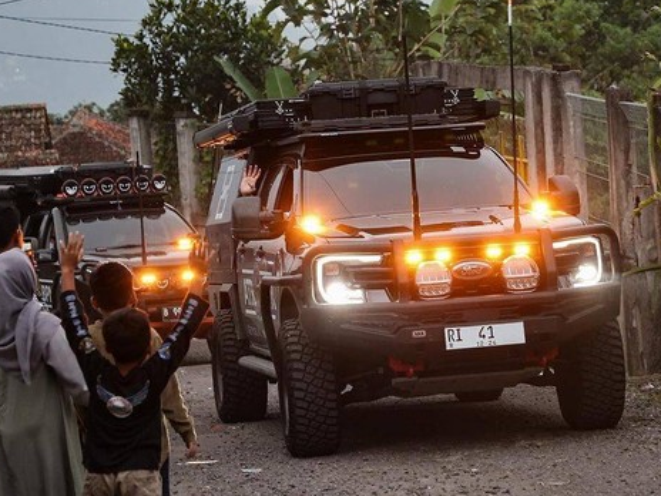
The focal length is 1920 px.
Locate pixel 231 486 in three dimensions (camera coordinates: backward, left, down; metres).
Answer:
(-11.51, 0.59, 1.43)

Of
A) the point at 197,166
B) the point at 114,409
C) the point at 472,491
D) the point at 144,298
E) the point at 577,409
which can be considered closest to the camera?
the point at 114,409

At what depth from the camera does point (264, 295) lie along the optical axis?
44.1 ft

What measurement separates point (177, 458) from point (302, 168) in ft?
7.17

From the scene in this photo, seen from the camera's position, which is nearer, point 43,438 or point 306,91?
point 43,438

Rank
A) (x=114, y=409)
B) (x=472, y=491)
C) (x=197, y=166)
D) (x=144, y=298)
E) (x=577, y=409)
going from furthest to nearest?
(x=197, y=166), (x=144, y=298), (x=577, y=409), (x=472, y=491), (x=114, y=409)

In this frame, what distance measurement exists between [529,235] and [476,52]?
20.9 m

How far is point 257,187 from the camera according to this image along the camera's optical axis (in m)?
14.6

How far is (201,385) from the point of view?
61.8 ft

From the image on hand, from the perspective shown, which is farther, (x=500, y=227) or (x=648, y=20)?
(x=648, y=20)

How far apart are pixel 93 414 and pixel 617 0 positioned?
33.1 meters

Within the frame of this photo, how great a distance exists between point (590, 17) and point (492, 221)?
84.6ft

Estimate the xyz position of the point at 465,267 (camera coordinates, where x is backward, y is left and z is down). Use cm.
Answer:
(-1188, -83, 12)

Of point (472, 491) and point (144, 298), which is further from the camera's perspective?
point (144, 298)

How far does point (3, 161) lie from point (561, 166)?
39289mm

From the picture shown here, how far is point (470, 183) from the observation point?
13.3m

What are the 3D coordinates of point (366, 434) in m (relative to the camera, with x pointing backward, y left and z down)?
(-13.51, -0.26, 1.31)

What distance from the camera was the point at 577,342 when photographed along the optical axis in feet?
40.6

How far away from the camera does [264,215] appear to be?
43.4 ft

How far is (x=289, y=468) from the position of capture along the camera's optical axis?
12002 millimetres

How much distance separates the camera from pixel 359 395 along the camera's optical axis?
41.5 ft

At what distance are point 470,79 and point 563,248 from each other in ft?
29.1

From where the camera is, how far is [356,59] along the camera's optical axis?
2927 cm
